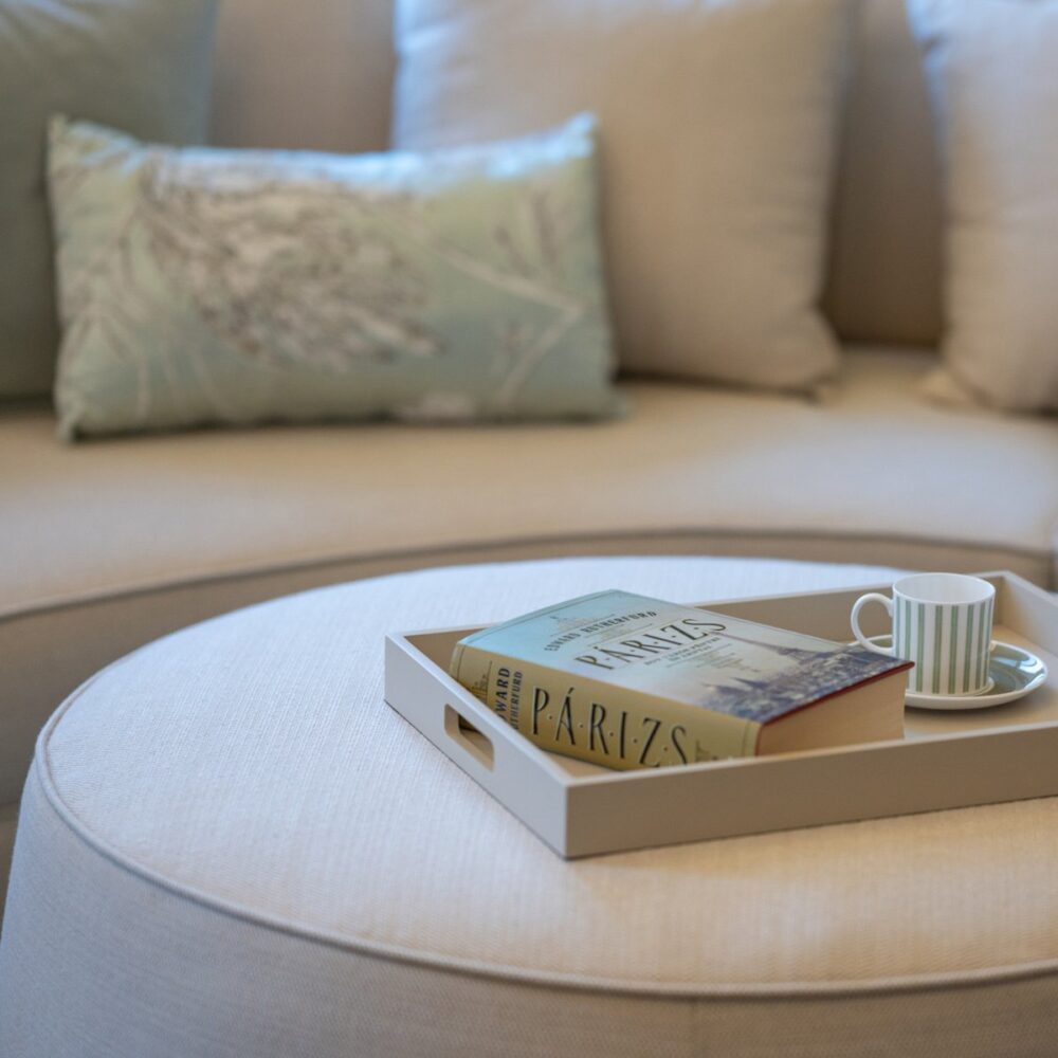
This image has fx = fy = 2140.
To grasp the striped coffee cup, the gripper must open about 2.8 in.
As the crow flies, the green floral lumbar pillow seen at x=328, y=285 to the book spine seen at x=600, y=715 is 31.9 in.
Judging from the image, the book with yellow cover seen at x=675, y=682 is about 8.9 in long.
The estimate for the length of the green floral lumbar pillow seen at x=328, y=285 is 17.9 in.
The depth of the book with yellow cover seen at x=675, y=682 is 41.4 in.
